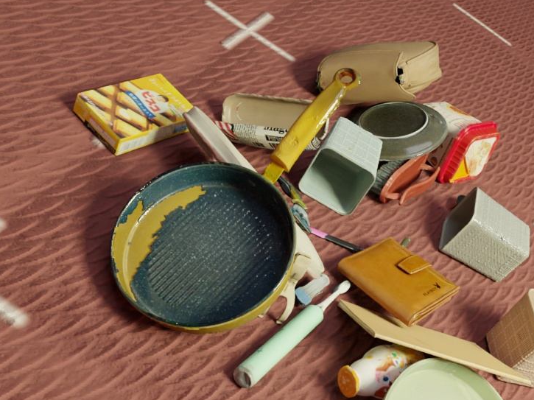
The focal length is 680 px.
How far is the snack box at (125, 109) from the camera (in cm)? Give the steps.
Edge pixels: (88, 128), (183, 96)
True size ≈ 13.3 cm
Size in pixels = √((183 - 88)² + (128 - 96)²) = 100 px
Depth = focal length · true size / size in pixels = 680 · 13.3 / 100 = 90.4 cm
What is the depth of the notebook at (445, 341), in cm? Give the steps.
Edge pixels: (349, 316), (522, 374)
True size ≈ 22.6 cm
Size in pixels = √((522 - 349)² + (374 - 316)²) = 182 px
Depth = focal length · true size / size in pixels = 680 · 22.6 / 182 = 84.4 cm
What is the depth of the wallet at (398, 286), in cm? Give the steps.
Edge pixels: (361, 251), (436, 309)
True size ≈ 12.7 cm
Size in pixels = √((436 - 361)² + (309 - 251)²) = 95 px
Depth = focal length · true size / size in pixels = 680 · 12.7 / 95 = 90.9 cm
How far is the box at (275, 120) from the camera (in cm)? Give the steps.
Edge pixels: (221, 117), (329, 128)
True size ≈ 15.1 cm
Size in pixels = √((329 - 221)² + (128 - 117)²) = 109 px
Depth = focal length · true size / size in pixels = 680 · 15.1 / 109 = 94.2 cm
